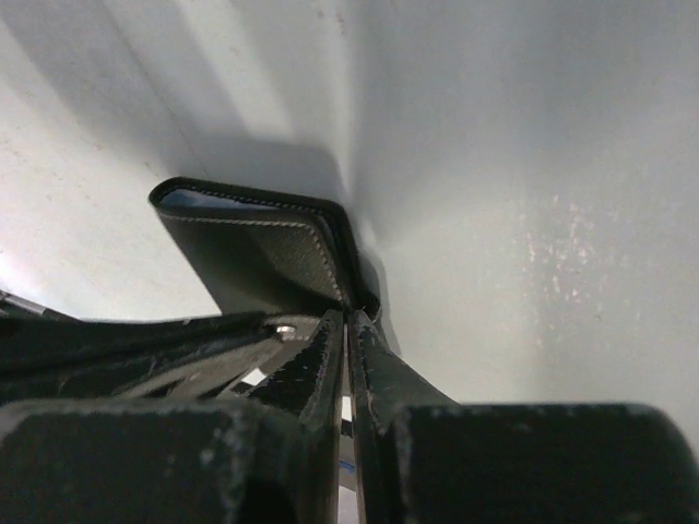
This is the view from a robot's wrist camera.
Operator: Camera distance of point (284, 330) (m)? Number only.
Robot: 0.171
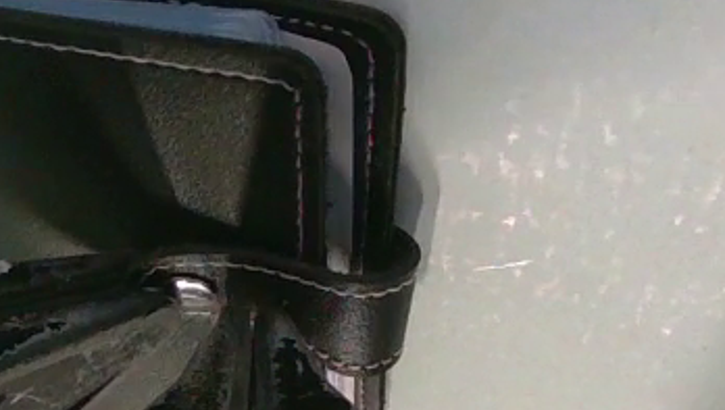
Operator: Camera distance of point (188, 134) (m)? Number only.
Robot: 0.128
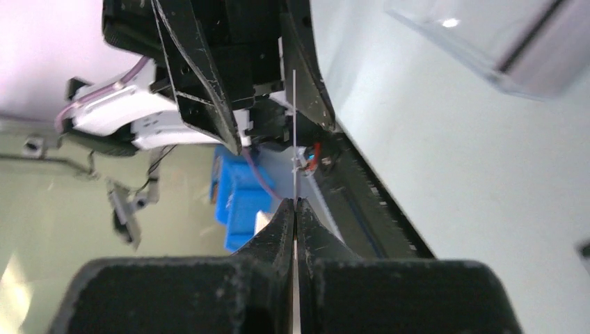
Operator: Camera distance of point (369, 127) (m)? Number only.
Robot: 0.472
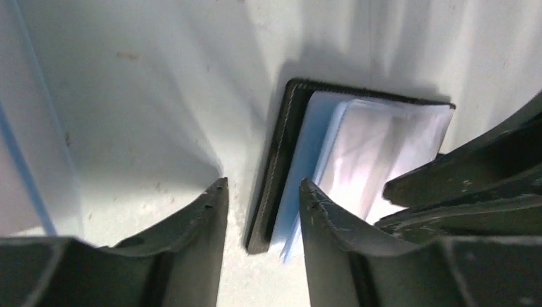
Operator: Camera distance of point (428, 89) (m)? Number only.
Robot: 0.210
